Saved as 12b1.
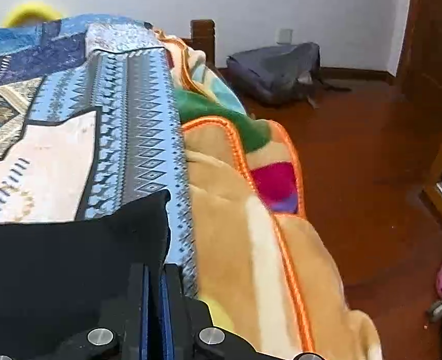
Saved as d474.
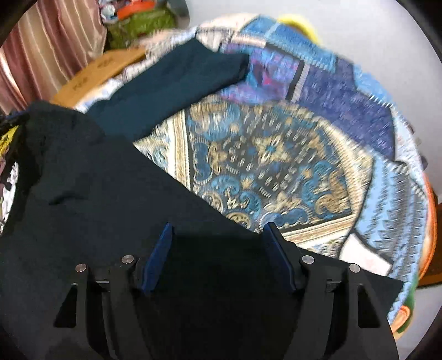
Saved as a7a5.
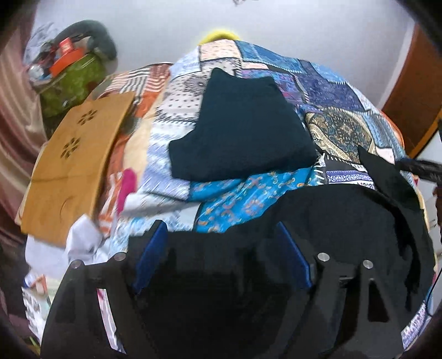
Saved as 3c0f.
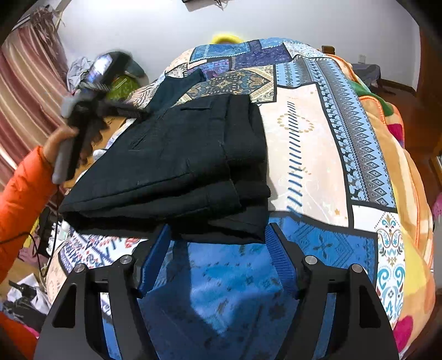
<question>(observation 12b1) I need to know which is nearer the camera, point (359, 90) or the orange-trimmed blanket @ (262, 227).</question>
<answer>The orange-trimmed blanket @ (262, 227)</answer>
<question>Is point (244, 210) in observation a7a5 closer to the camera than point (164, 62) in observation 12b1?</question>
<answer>Yep</answer>
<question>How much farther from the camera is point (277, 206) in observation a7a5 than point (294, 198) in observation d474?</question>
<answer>2.5 in</answer>
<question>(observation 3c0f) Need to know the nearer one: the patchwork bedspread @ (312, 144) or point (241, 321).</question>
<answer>Point (241, 321)</answer>
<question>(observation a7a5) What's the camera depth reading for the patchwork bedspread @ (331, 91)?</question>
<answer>16.1 in</answer>
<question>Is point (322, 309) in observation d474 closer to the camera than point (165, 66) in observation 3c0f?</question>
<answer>Yep</answer>
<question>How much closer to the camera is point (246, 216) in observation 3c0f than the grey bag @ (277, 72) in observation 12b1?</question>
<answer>48.4 in</answer>
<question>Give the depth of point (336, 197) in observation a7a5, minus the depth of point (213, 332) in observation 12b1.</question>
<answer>3.8 in</answer>
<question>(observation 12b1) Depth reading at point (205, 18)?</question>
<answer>55.2 in</answer>
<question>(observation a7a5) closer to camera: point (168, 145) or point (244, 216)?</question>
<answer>Point (244, 216)</answer>
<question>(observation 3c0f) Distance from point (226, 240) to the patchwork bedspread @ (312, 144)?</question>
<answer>5.9 in</answer>
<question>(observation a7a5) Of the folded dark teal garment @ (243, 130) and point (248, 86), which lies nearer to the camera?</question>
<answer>The folded dark teal garment @ (243, 130)</answer>
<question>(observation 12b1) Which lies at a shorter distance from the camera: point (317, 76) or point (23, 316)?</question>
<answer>Point (23, 316)</answer>
